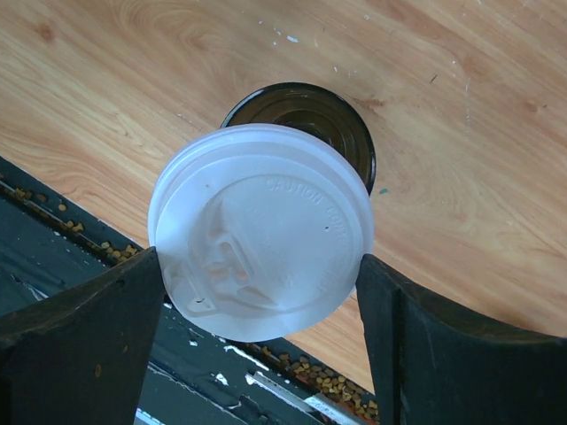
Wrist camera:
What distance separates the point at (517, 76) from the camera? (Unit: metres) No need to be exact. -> 0.27
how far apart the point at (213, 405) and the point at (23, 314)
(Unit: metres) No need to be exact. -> 0.32
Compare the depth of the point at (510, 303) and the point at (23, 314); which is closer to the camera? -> point at (23, 314)
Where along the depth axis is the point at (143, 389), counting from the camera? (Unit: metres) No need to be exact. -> 0.36
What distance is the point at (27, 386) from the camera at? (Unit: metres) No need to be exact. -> 0.07
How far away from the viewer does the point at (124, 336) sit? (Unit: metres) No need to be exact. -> 0.11
